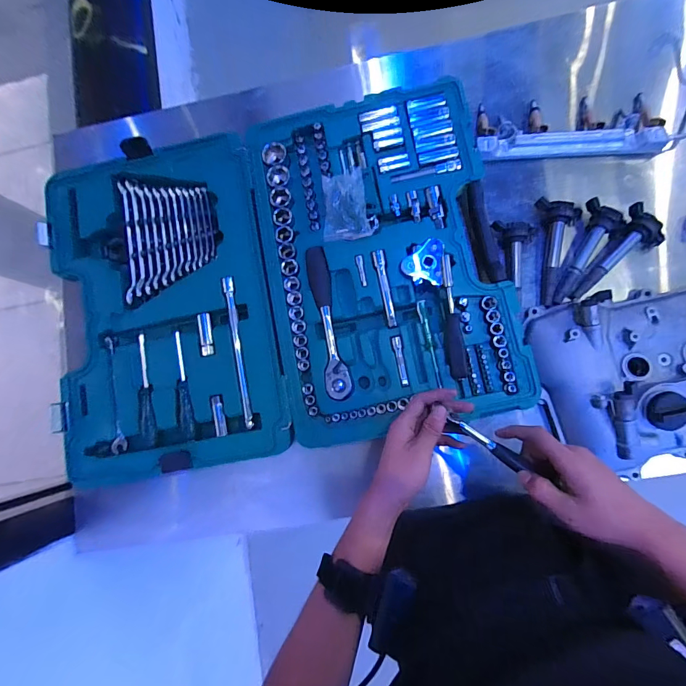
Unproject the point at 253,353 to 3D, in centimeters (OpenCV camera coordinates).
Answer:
(-14.7, 1.8, 59.8)

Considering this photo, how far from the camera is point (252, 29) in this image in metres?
1.509

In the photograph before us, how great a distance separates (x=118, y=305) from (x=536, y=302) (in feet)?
2.322

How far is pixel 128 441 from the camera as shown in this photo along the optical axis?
60.7 cm

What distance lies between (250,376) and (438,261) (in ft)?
1.153

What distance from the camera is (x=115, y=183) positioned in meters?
0.648

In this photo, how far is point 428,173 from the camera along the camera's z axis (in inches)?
23.51

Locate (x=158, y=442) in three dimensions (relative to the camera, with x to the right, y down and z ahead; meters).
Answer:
(-0.310, 0.166, 0.615)

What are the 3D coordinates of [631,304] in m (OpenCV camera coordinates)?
(0.453, -0.061, 0.575)

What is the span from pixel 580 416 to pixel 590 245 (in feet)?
0.908

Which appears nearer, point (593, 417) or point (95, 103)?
point (593, 417)

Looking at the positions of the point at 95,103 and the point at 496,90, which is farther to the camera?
the point at 95,103

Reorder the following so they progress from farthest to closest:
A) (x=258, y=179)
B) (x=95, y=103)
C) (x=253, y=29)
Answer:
(x=253, y=29) > (x=95, y=103) > (x=258, y=179)

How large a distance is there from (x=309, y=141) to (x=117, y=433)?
595 millimetres

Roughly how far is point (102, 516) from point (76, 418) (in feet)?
0.696

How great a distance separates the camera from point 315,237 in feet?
2.008

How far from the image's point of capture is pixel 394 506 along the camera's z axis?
382 millimetres

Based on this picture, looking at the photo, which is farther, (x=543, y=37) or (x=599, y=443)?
(x=543, y=37)

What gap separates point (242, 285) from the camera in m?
0.609

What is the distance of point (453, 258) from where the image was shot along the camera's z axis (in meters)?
0.570

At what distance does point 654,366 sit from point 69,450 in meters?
0.934

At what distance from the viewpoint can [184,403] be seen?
0.603 meters

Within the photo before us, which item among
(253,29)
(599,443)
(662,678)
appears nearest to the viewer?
(662,678)
